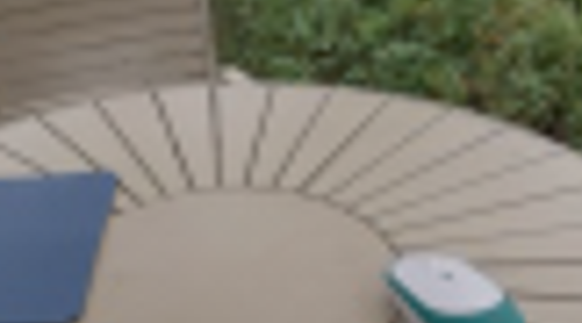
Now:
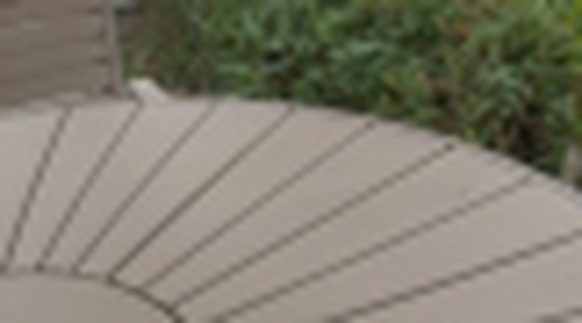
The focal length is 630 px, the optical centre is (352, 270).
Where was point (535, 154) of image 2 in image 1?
[565, 141]
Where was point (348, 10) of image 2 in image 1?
[390, 14]
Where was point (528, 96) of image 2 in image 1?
[554, 99]
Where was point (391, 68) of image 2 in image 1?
[430, 69]
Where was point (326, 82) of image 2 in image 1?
[369, 79]
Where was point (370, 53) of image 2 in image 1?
[411, 55]
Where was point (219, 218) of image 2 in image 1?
[362, 163]
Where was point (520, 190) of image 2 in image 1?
[556, 158]
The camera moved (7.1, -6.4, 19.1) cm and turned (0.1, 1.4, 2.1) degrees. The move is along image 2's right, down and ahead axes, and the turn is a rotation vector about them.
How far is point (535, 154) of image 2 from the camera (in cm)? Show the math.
Match in image 1: (565, 141)
Lens distortion: too large to triangulate
Depth by eye ≈ 169.6 cm
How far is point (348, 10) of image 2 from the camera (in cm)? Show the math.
Match in image 1: (390, 14)
Lens distortion: too large to triangulate
Depth by eye ≈ 216.6 cm
